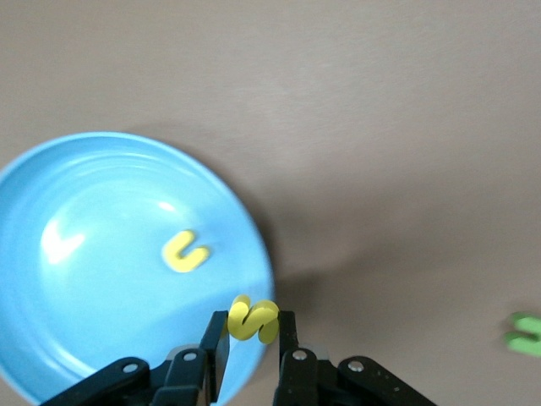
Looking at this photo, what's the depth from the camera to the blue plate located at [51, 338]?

228 millimetres

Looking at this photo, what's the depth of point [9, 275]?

221 millimetres

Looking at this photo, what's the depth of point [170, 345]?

226 millimetres

